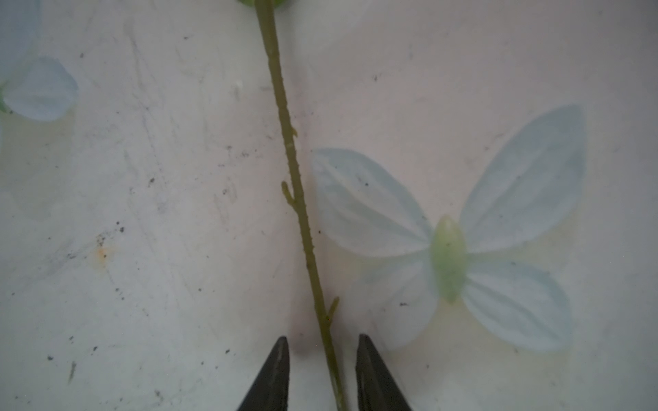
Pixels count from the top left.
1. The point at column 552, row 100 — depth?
About 0.087m.
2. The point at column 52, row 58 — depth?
About 0.117m.
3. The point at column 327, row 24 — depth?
About 0.098m.
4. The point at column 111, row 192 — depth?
About 0.113m.
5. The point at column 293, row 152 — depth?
About 0.101m.
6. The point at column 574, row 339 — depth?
About 0.087m.
